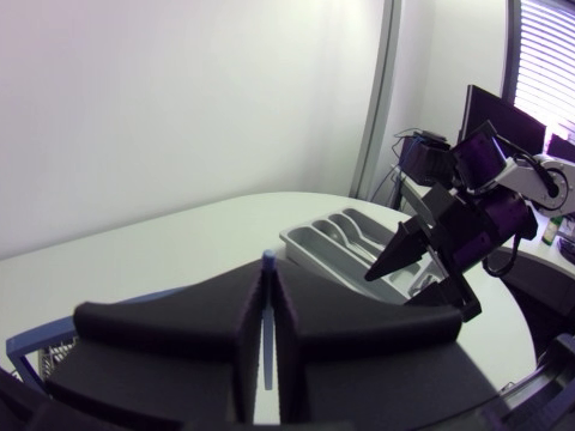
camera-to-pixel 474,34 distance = 1323mm
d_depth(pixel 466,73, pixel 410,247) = 1210mm
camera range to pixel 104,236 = 558mm
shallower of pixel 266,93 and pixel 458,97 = pixel 266,93
